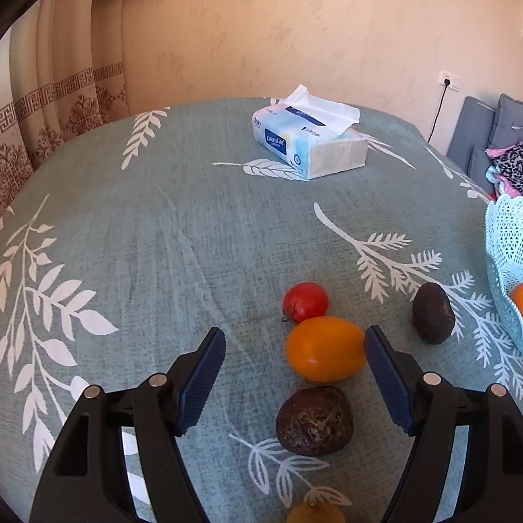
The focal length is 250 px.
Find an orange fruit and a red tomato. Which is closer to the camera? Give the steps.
Orange fruit: at (324, 348), depth ≈ 11.7 cm
Red tomato: at (305, 301), depth ≈ 14.1 cm
Depths: 11.7 < 14.1
Answer: orange fruit
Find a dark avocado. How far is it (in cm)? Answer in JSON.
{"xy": [433, 313], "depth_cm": 13.9}
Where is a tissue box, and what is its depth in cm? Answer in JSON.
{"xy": [309, 140], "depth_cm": 22.2}
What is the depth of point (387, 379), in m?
0.085
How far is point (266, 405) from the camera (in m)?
0.120
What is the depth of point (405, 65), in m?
0.797
